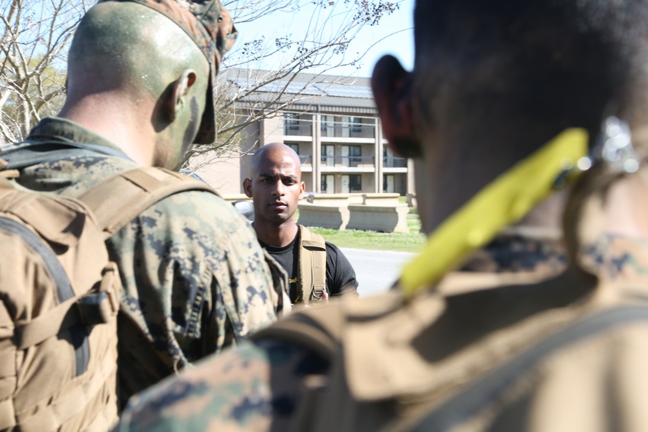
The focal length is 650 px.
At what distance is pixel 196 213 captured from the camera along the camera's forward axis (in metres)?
2.13

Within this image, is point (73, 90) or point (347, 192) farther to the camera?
point (347, 192)

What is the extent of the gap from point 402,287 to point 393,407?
0.18 meters

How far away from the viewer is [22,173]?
86.7 inches

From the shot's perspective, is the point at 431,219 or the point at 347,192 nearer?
the point at 431,219

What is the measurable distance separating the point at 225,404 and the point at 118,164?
138 centimetres

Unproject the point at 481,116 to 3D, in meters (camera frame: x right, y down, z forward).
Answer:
(0.26, -0.16, 1.07)

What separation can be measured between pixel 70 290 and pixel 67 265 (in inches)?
2.8

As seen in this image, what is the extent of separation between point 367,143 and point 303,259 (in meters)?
54.8

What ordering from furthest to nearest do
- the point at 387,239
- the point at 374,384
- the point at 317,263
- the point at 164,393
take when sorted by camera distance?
the point at 387,239
the point at 317,263
the point at 164,393
the point at 374,384

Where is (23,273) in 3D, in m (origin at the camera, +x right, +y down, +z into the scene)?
(-0.78, 0.15, 1.69)

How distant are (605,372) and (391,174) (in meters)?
60.9

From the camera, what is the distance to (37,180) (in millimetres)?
2184

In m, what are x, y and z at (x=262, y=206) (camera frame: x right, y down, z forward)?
(-0.47, -0.07, 4.95)

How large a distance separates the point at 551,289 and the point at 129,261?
4.83 ft

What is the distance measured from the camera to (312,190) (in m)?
54.6

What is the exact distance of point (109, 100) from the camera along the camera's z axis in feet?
7.94

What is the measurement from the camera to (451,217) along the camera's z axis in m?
1.05

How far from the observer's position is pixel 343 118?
188 ft

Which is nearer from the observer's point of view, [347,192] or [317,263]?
[317,263]

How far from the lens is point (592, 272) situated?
87cm

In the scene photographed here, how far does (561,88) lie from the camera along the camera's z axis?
3.34ft

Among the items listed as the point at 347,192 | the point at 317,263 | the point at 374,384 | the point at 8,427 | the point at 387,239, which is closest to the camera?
the point at 374,384
